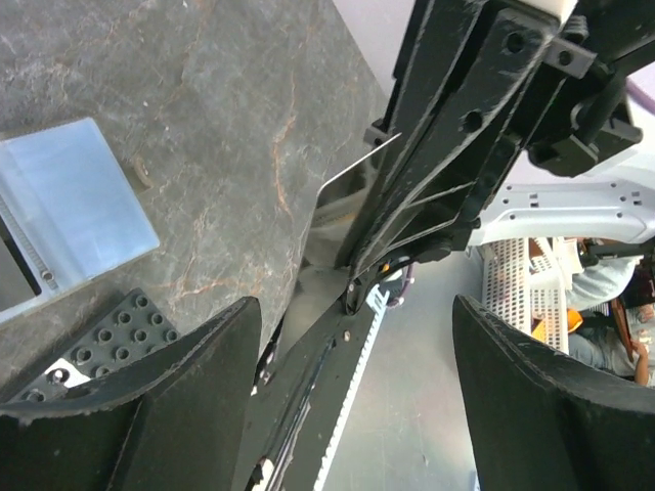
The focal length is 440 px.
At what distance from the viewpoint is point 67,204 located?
0.29m

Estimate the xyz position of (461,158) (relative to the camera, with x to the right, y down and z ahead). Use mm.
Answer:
(65, -42, 209)

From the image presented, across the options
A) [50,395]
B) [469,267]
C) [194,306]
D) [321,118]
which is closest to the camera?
[50,395]

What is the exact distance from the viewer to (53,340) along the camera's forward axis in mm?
282

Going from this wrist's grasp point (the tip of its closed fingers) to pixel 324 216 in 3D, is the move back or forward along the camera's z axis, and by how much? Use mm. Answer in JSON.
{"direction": "forward", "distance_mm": 41}

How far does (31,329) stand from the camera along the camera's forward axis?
0.901ft

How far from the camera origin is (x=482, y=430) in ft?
0.35

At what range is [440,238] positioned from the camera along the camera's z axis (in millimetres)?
458

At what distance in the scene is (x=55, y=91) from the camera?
0.31 metres

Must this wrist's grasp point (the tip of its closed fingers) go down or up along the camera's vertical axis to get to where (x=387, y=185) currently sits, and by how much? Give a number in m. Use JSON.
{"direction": "up", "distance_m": 0.044}

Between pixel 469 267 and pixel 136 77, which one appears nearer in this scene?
pixel 136 77

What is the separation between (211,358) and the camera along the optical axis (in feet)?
0.33

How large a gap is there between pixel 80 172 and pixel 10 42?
0.313ft

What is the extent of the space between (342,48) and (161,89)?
33.3 centimetres

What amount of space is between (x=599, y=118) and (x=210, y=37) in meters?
0.35

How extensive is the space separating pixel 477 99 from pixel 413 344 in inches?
19.25

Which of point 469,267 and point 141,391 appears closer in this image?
point 141,391

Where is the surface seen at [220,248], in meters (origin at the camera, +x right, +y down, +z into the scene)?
(-0.092, 0.002, 0.394)

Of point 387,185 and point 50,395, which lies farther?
point 50,395

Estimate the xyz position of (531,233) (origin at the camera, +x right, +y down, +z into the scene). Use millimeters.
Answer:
(220, -13, 460)

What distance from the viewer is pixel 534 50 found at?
0.537 ft

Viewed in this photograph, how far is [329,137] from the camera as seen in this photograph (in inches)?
22.00

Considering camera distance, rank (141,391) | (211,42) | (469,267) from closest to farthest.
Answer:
(141,391), (211,42), (469,267)

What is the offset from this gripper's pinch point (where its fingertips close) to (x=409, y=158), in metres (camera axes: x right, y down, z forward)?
(0.026, -0.056, 0.036)

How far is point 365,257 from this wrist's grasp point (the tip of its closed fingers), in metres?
0.04

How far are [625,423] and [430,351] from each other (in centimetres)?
63.2

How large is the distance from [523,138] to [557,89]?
26mm
